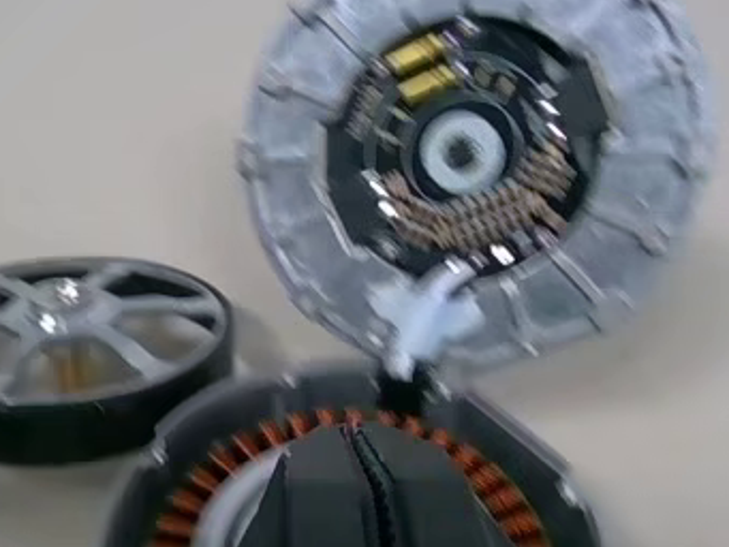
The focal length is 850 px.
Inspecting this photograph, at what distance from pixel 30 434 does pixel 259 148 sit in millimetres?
76

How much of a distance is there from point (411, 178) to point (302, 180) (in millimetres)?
23

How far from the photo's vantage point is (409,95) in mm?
180

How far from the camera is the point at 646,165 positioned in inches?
6.83

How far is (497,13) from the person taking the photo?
173mm

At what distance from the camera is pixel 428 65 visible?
17.9cm

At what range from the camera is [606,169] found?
0.17 metres

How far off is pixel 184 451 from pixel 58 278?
0.241ft

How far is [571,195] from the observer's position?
179 mm

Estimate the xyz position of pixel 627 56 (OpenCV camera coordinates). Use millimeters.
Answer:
(48, -40, 171)

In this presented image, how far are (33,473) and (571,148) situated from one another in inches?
5.52

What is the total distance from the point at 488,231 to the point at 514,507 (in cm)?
5.6

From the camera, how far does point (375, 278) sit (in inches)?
7.22

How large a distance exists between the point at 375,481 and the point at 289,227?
11.1 cm

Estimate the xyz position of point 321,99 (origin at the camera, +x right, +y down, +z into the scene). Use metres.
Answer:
(-0.009, -0.036, 0.180)

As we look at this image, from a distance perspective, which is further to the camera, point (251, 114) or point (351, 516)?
point (251, 114)

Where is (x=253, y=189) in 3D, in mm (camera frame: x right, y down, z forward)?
(-24, -18, 185)

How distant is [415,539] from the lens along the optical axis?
0.07 meters

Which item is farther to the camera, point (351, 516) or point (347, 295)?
point (347, 295)

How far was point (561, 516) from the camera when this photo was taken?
0.16 metres

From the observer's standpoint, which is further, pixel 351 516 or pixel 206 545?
pixel 206 545
